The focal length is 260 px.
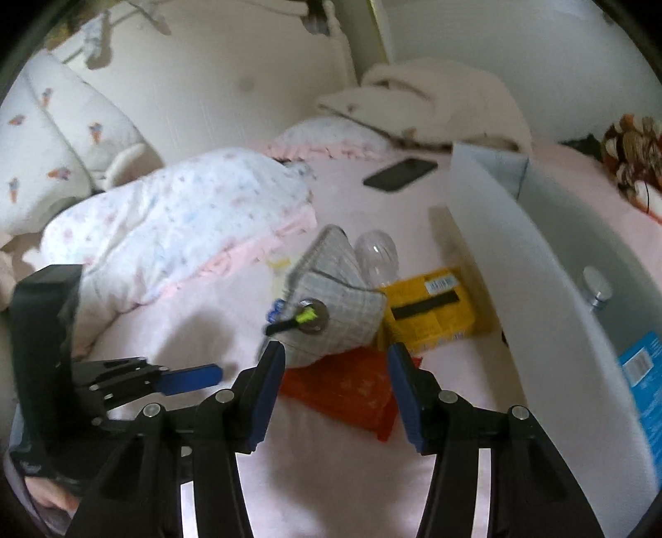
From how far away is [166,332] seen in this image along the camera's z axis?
27.0 cm

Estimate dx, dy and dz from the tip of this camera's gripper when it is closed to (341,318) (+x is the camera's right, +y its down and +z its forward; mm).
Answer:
(2, -12, 41)

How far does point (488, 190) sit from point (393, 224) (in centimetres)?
19.2

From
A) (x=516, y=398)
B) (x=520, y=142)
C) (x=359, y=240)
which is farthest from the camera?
(x=520, y=142)

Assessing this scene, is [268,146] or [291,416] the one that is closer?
[291,416]

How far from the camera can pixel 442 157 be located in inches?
20.37

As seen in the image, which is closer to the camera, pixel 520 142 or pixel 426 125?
pixel 520 142

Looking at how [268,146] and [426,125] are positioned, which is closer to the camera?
[426,125]

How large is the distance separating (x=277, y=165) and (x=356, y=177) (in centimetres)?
16.6

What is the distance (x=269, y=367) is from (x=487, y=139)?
0.632 metres

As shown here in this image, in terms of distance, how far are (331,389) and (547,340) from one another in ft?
0.475

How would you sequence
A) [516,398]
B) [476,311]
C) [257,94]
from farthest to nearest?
[257,94]
[476,311]
[516,398]

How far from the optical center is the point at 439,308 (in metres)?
0.197

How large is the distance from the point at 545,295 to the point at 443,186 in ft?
1.208

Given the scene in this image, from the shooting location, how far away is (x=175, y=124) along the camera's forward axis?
467mm

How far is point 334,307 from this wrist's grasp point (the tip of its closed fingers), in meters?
0.047

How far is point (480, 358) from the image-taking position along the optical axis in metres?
0.171

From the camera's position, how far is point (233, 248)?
0.351m

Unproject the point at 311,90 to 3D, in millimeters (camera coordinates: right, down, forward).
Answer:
(-95, -733, 772)

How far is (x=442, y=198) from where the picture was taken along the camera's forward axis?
37.1 cm

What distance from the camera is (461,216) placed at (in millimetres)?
198

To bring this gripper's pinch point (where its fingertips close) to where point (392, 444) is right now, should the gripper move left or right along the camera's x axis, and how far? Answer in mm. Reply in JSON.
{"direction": "right", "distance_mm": 37}

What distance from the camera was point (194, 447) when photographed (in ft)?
0.159

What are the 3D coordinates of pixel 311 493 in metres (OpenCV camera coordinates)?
(-0.016, 0.140, 0.125)

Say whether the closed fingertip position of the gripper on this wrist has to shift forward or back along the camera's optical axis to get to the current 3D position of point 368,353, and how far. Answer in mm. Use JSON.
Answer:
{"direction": "forward", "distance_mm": 54}

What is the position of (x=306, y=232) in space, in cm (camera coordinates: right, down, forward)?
(-4.4, -7.3, 37.2)

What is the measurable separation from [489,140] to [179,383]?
69.0cm
